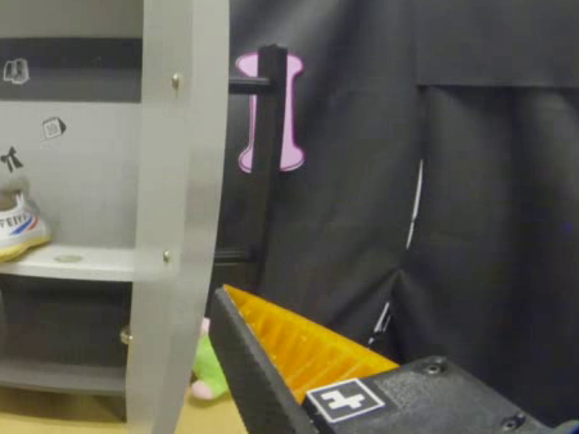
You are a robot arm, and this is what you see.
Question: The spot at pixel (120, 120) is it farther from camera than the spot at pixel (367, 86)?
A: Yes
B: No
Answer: B

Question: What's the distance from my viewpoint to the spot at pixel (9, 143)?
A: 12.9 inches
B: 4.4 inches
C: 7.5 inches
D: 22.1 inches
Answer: D

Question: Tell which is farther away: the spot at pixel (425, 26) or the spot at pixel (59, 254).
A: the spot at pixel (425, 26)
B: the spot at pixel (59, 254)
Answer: A

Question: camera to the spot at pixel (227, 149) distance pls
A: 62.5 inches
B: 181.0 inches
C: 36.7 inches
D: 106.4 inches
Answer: C

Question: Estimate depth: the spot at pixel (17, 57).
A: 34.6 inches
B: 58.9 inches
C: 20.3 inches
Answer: C

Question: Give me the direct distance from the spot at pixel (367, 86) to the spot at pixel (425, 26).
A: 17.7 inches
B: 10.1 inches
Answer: B

